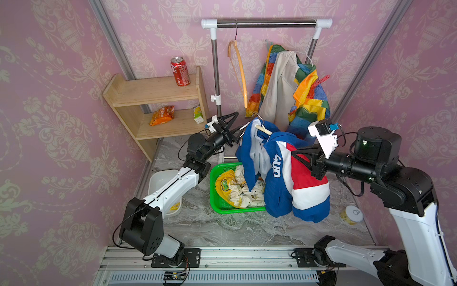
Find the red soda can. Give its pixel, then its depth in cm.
(181, 74), 76.8 cm
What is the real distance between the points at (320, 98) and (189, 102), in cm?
73.6
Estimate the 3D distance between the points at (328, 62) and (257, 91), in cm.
37.5
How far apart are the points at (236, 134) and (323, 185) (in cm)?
77.2
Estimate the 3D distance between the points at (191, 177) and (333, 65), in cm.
89.3
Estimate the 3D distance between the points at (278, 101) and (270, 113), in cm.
7.1
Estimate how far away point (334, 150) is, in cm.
45.9
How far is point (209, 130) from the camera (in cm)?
69.5
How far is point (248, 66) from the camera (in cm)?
90.5
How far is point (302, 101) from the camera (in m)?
0.726
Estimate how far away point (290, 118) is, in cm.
84.5
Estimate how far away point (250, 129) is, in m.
0.646
